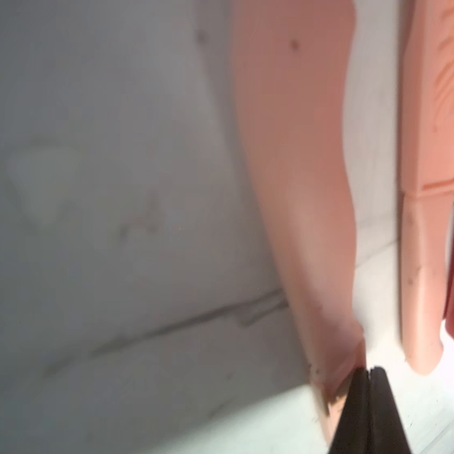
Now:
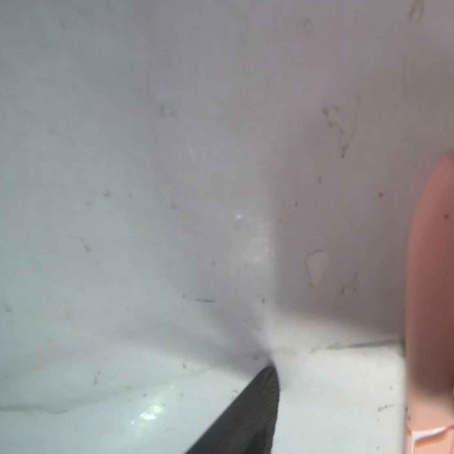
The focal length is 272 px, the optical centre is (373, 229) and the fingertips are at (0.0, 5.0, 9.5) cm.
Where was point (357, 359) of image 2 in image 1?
[171, 352]
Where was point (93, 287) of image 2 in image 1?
out of view
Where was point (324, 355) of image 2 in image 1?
[91, 367]
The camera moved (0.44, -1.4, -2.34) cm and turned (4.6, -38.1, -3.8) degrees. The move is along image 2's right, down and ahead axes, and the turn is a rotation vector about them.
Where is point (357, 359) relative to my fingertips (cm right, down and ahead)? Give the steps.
Same point in image 1: (171, 352)
Lens distortion: small, but non-square pixels can throw off triangulation
Depth by eye ≈ 9.3 cm
Right of the camera ≈ -0.5 cm
Down from the camera ≈ 4.1 cm
Offset = (right, down, depth) − fingertips = (-0.5, 4.1, 9.3) − (0.0, 5.0, 9.5) = (-0.5, -0.9, -0.2) cm
Between the fingers? yes
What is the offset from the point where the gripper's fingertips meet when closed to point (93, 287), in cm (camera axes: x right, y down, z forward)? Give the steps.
Same point in image 1: out of view, so can't triangulate
Depth by eye ≈ 8.1 cm
Right of the camera = (x − centre x) × depth ÷ focal length = (93 − 373) × 8.1 ÷ 272 = -8.3 cm
Down from the camera = (y − centre y) × depth ÷ focal length = (287 − 229) × 8.1 ÷ 272 = 1.7 cm
Offset = (right, down, depth) − fingertips = (-8.3, 1.7, 8.1) − (0.0, 5.0, 9.5) = (-8.3, -3.3, -1.4) cm
Between the fingers? no
